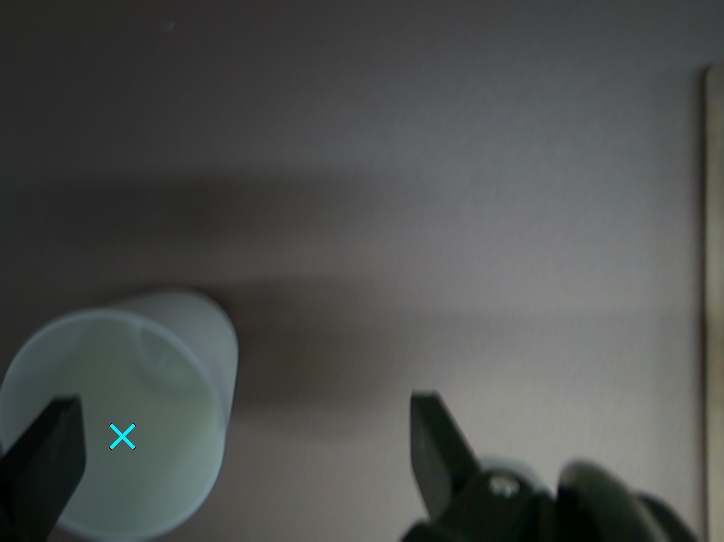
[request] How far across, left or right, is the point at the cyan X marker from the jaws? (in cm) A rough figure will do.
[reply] Left: 5 cm
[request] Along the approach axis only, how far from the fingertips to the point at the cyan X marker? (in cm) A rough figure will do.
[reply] About 5 cm
